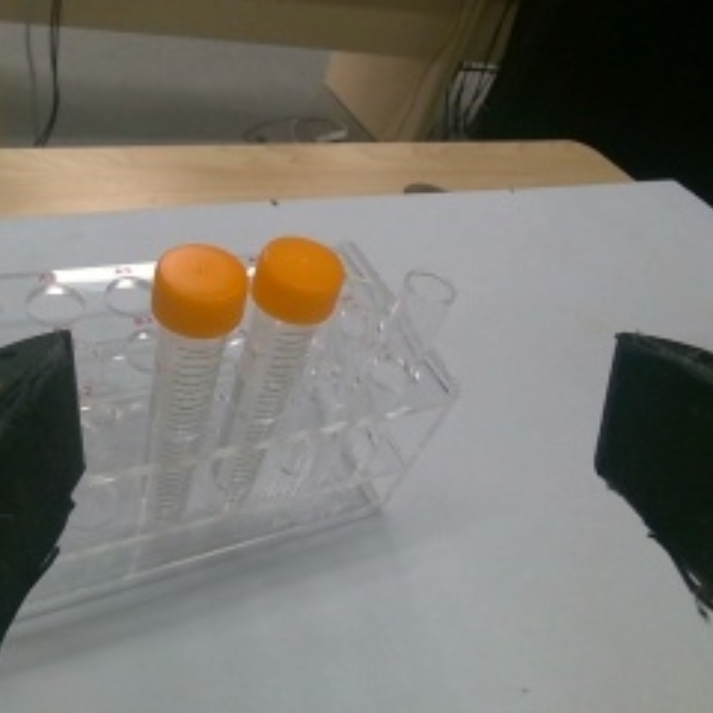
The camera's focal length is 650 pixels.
Query: Does the orange cap at pixel (200,274) measure less than 3.7 cm from side to side? (Y/N)
Result: Y
